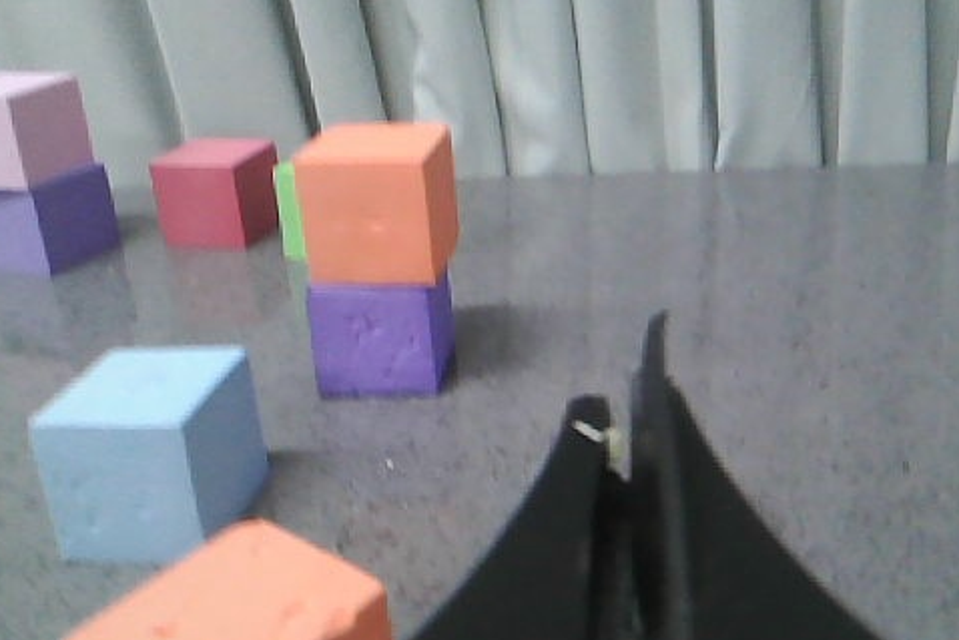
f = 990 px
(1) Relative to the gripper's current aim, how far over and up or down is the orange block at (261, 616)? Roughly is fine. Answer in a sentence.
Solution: The offset is 10 centimeters to the left and 13 centimeters down.
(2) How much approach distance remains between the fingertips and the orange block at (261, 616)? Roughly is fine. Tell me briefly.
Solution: 11 centimeters ahead.
